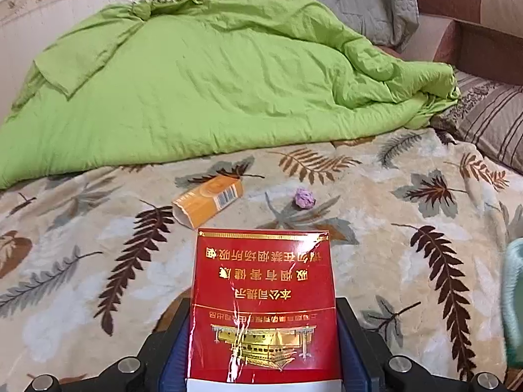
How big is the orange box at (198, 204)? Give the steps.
Real size ≈ 10.9 cm
Endpoints: (176, 219), (238, 178)
Size in pixels = √((238 − 176)² + (219 − 178)²) = 74 px
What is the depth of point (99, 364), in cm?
23.3
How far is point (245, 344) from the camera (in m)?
0.098
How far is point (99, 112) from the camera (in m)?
0.549
